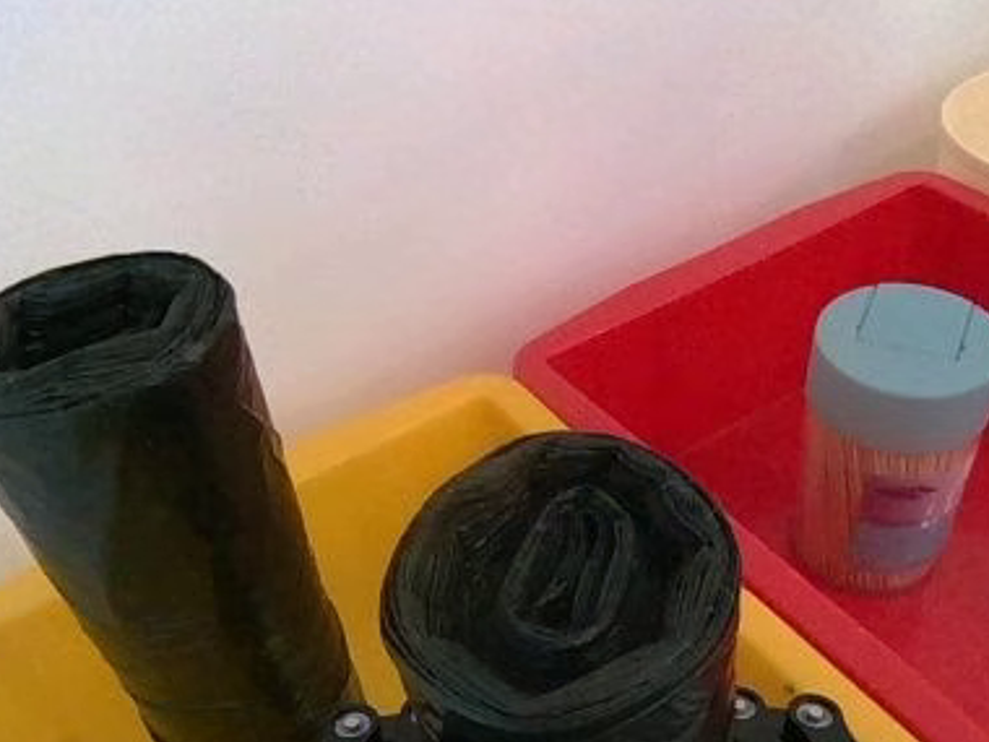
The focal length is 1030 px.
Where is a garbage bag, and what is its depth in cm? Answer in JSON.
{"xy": [97, 394], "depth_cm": 15.0}
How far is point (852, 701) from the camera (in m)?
0.21
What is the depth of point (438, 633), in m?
0.12
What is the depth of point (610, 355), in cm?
31.1
